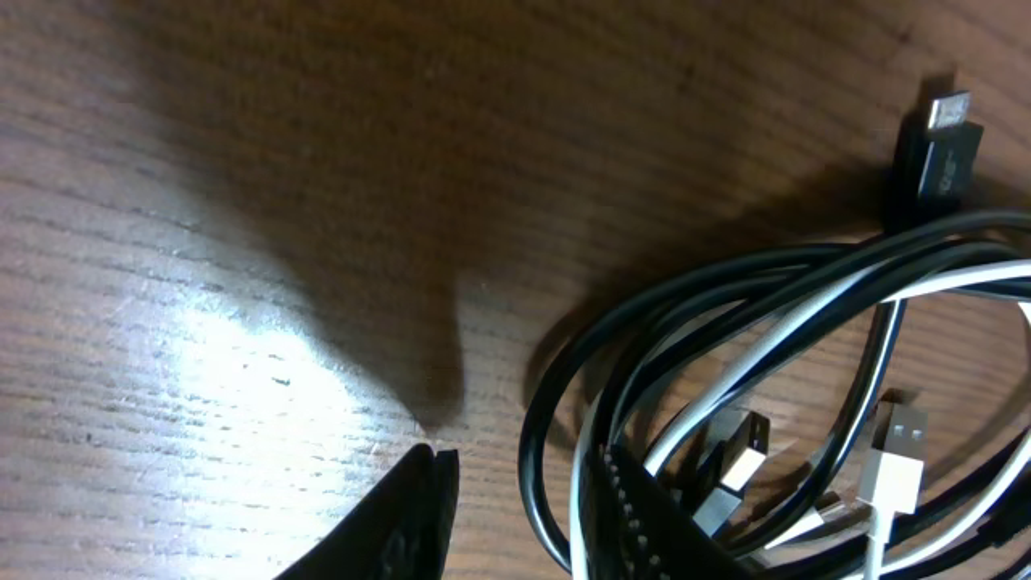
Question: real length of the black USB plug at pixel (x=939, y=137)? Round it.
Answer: Roughly 2 centimetres.

